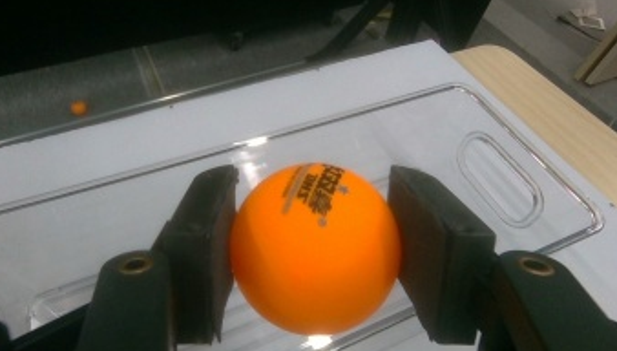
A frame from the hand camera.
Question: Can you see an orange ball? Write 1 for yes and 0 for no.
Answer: 1

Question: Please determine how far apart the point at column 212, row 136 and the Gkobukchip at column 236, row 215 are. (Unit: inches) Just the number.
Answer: Not found

